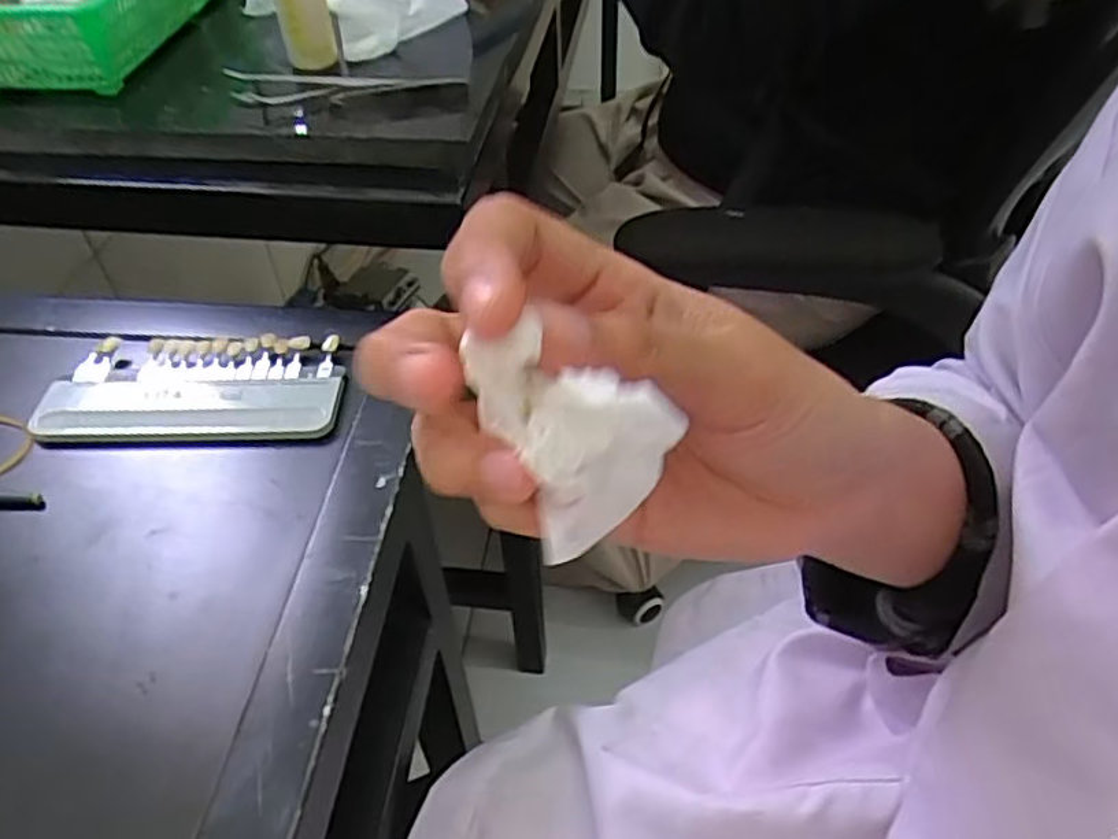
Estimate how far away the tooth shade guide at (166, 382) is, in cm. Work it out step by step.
Opposite edges: (45, 392), (345, 388)
Actual size ~ 15.5 cm
Size in pixels = sqrt((345 - 45)**2 + (392 - 388)**2) = 300 px
Focal length ~ 800 px
Distance = focal length * actual size / size in pixels = 800 * 15.5 / 300 = 41.3 cm
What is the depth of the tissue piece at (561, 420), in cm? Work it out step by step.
Opposite edges: (530, 305), (628, 518)
Actual size ~ 4.6 cm
Size in pixels = sqrt((628 - 530)**2 + (518 - 305)**2) = 234 px
Distance = focal length * actual size / size in pixels = 800 * 4.6 / 234 = 15.7 cm
